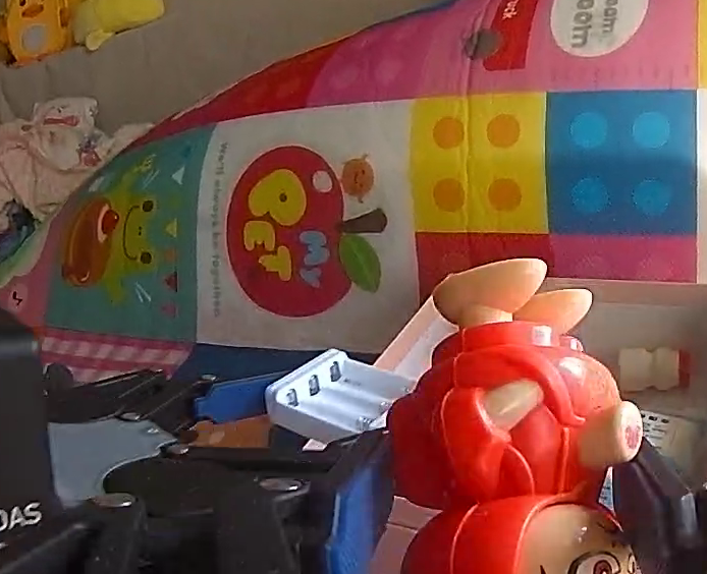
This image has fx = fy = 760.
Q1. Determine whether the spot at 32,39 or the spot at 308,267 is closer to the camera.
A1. the spot at 308,267

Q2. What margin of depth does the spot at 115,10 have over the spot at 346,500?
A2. roughly 126.5 centimetres

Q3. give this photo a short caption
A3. gripper by a colorful patchwork-print mat

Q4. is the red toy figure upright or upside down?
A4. it's upside down, with its feet pointing up.

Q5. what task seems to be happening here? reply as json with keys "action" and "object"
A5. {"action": "holding or moving", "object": "red toy figure"}

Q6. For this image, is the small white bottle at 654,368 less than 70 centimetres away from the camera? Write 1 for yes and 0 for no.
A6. 1

